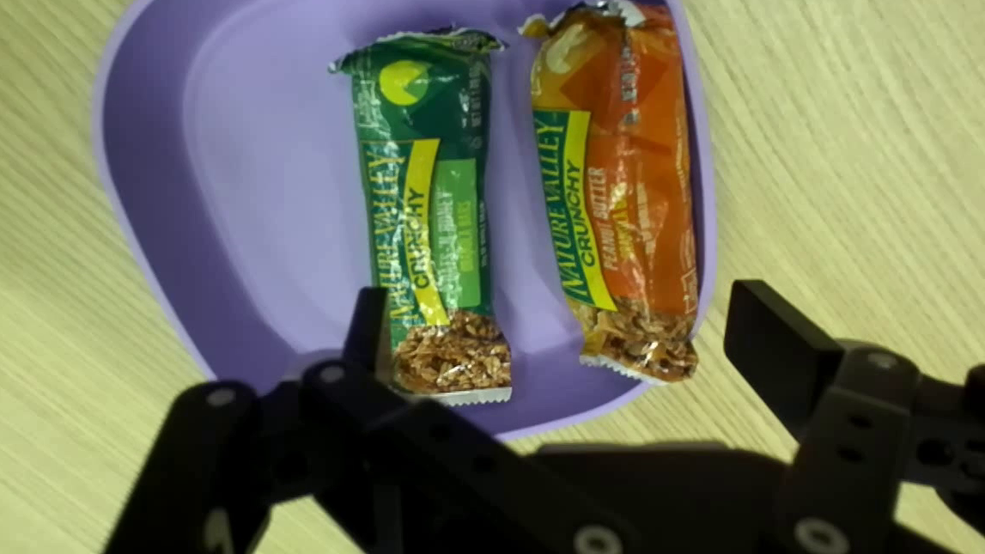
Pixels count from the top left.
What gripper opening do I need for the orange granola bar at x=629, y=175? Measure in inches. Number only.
1.7
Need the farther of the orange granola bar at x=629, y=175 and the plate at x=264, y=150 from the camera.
plate
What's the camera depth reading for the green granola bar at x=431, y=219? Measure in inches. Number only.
7.9
